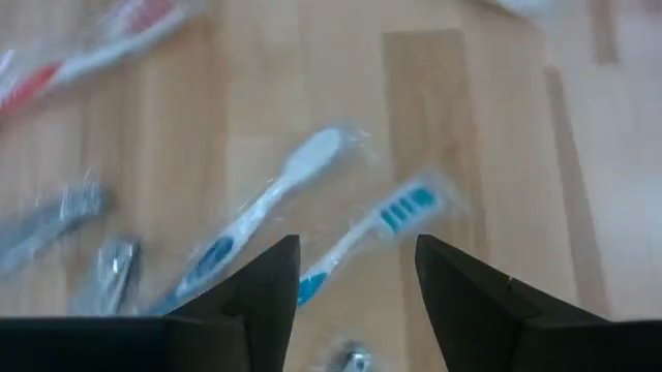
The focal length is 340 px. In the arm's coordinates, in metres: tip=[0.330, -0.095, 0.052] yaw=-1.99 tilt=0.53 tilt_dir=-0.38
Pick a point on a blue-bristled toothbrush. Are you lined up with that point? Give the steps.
Blue-bristled toothbrush: pixel (388, 217)
Where the gripper would land: (356, 248)
Error right in the picture ≈ 0.016 m
Error up in the picture ≈ 0.016 m
Picture right, in the arm's axes = (cos(yaw), sin(yaw)) = (cos(-1.99), sin(-1.99)) = (-0.407, -0.913)
Picture up, in the arm's axes = (-sin(yaw), cos(yaw)) = (0.913, -0.407)
Move = error right × picture right + error up × picture up = 0.016 × (-0.407, -0.913) + 0.016 × (0.913, -0.407) = (0.008, -0.021) m
New position = tip + move = (0.330, -0.095) + (0.008, -0.021) = (0.338, -0.116) m
Length of the move = √(0.008² + (-0.021)²) = 0.022 m
Lined up (within 0.02 m)? 0.022 ≥ 0.02, so no
